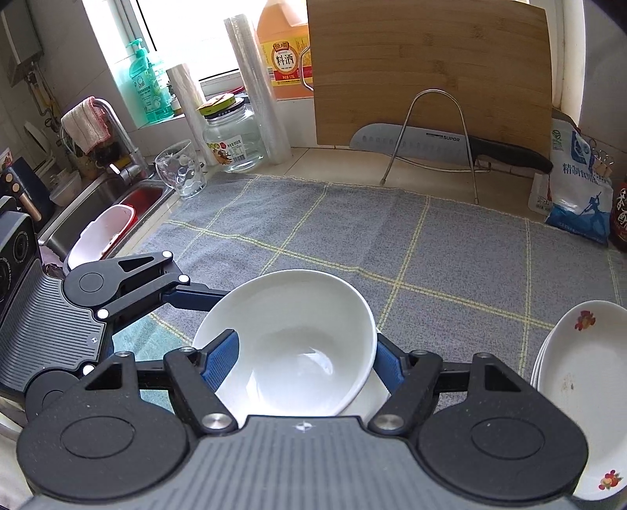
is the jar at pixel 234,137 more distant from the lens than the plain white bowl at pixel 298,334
yes
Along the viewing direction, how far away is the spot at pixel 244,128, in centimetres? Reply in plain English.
It's roughly 49.3 cm from the lens.
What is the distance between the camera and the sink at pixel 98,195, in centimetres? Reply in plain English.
The depth is 88.4 cm.
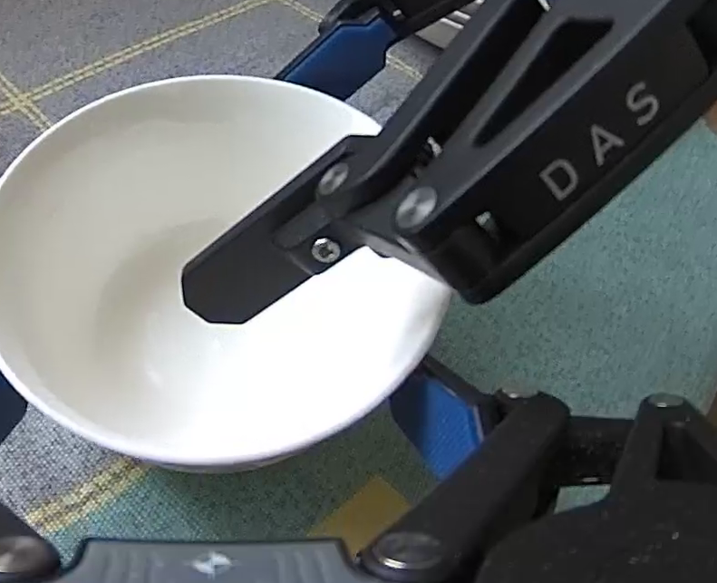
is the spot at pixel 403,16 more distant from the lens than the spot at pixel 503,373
no
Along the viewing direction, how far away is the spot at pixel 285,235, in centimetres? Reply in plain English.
It's roughly 12.4 cm from the lens.
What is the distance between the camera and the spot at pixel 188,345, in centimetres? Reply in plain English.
The depth is 16.6 cm.
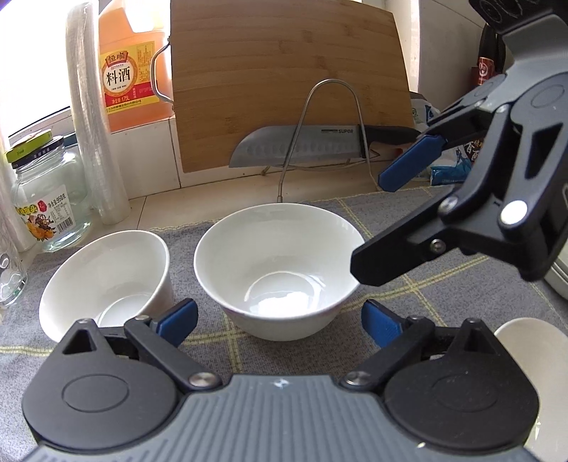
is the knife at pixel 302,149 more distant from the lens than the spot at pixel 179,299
yes
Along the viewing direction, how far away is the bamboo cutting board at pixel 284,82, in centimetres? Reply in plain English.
It's roughly 28.6 cm from the lens.
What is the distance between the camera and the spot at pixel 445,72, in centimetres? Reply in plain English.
The depth is 38.4 cm.
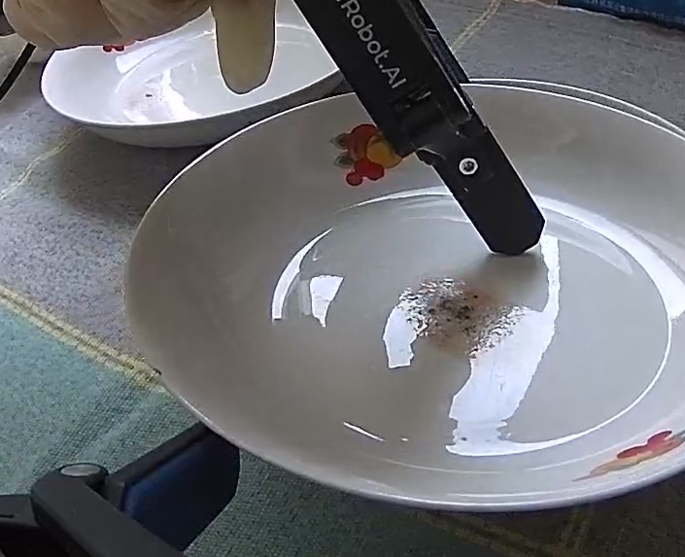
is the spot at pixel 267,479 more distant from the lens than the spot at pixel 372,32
yes
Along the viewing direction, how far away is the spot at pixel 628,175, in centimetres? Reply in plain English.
It's roughly 18.2 cm from the lens.
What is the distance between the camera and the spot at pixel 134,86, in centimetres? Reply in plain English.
The depth is 37.6 cm.
